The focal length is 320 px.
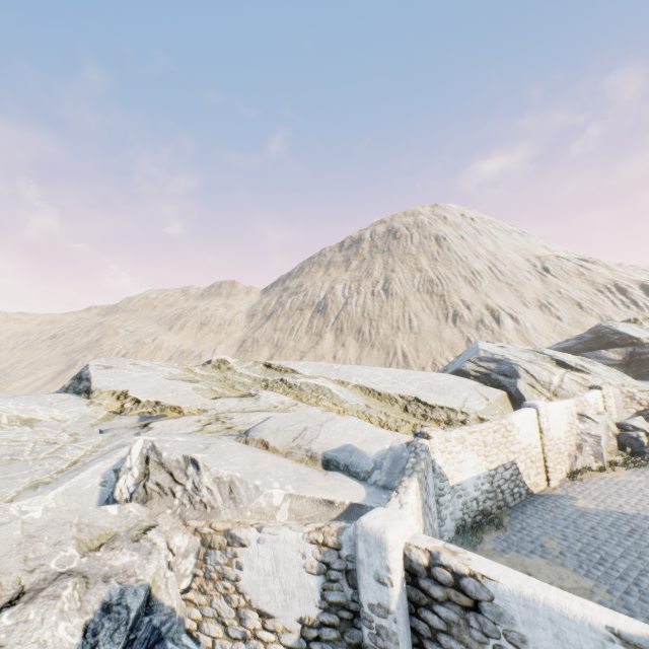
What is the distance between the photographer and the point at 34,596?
12.6 feet

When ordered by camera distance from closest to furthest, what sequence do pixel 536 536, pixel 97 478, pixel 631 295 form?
pixel 97 478, pixel 536 536, pixel 631 295

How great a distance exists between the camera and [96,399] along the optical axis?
40.2 feet

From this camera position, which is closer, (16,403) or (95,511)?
(95,511)

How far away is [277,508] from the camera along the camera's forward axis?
6.16 m

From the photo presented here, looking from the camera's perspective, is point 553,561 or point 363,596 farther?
point 553,561

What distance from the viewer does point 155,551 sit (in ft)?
16.4

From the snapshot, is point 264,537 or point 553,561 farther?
point 553,561

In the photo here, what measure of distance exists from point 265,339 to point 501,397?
5246 cm

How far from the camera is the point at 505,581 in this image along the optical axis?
365 centimetres

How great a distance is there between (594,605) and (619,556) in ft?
25.5

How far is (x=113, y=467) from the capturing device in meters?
8.41

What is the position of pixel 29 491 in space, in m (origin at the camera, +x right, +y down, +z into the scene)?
(-6.19, 3.50, 6.82)

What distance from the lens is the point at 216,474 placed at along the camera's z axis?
6145 millimetres

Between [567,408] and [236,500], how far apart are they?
15151 mm

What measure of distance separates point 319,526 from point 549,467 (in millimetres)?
12038

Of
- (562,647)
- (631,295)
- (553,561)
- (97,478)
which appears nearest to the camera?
(562,647)

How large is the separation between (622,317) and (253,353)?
194 feet

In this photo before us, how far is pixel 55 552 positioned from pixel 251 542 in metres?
2.69

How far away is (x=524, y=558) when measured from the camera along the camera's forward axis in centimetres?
862

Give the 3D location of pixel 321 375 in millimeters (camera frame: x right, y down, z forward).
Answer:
(-127, 2569, 16281)

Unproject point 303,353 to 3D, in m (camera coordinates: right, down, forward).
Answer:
(-3.60, 5.00, 56.16)

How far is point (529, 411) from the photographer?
42.4ft
